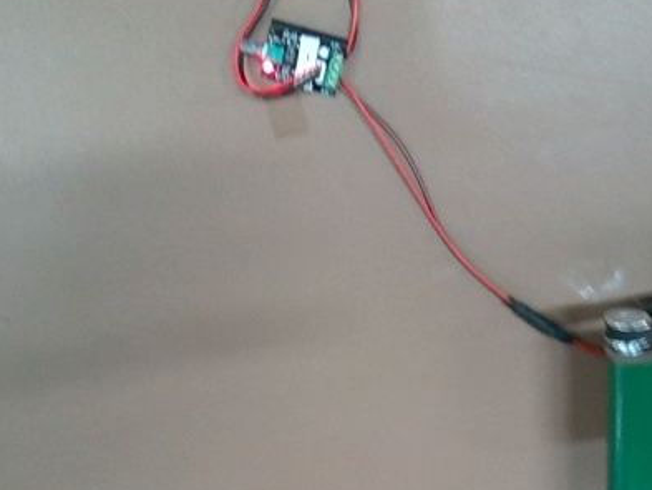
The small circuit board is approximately 1.2 inches in width.
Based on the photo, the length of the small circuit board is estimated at 2.0 inches.
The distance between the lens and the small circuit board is 15.7 inches.
